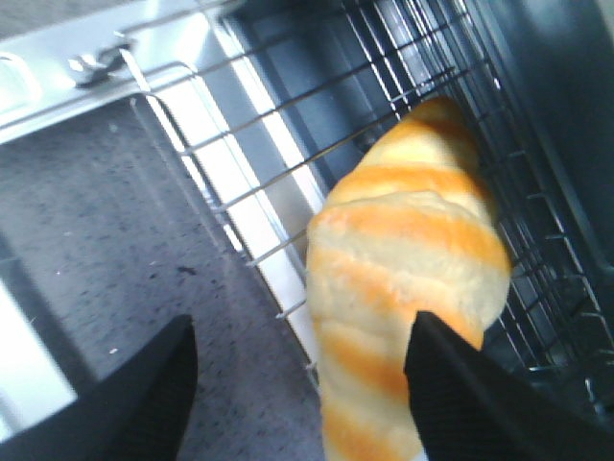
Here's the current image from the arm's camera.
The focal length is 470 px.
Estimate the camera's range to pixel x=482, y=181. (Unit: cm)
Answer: 18.2
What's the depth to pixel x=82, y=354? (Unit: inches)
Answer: 8.1
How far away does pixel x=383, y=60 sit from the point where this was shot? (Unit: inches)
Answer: 11.1
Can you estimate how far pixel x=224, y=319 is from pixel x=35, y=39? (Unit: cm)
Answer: 14.6
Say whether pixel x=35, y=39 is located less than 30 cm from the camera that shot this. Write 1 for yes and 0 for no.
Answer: 1
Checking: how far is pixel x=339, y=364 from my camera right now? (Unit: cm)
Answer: 16.5
